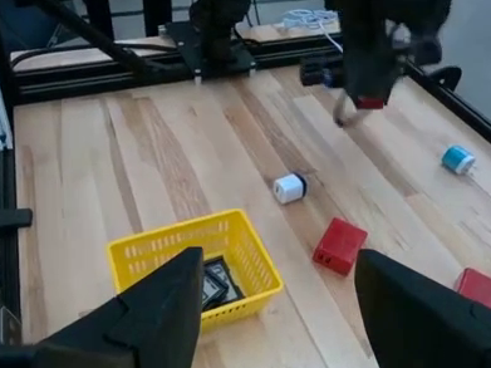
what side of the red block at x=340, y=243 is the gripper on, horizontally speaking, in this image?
left
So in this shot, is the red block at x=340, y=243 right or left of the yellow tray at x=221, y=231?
right
